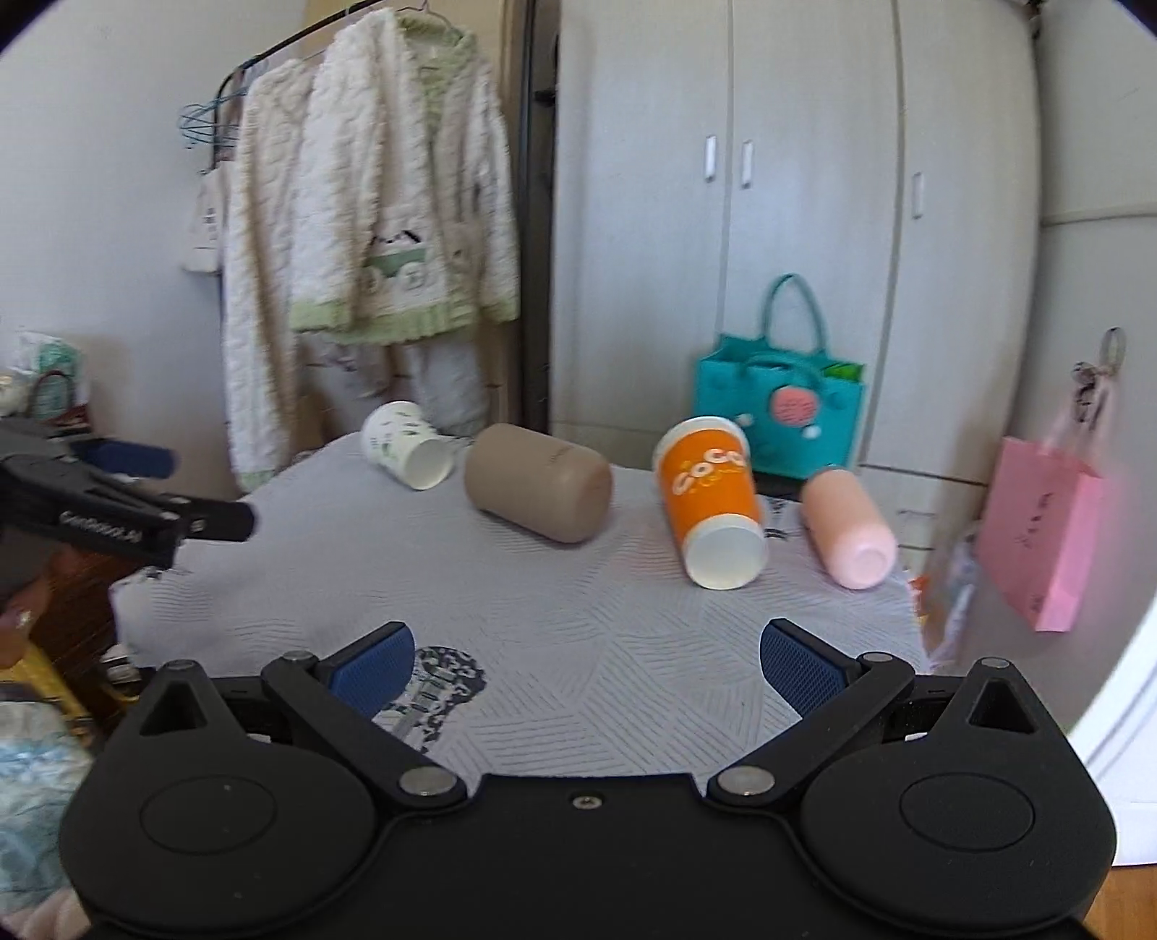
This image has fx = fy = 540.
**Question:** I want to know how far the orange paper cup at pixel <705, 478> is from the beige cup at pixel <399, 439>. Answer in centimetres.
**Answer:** I get 27.7 centimetres.

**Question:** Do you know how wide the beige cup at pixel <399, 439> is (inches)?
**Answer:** The beige cup at pixel <399, 439>: about 2.3 inches.

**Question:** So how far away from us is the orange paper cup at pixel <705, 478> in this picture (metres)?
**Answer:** The orange paper cup at pixel <705, 478> sits about 0.393 metres away.

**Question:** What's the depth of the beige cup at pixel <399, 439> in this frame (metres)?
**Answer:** Looks like 0.477 metres.

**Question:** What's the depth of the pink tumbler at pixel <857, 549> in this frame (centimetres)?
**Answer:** 35.9 centimetres from the camera.

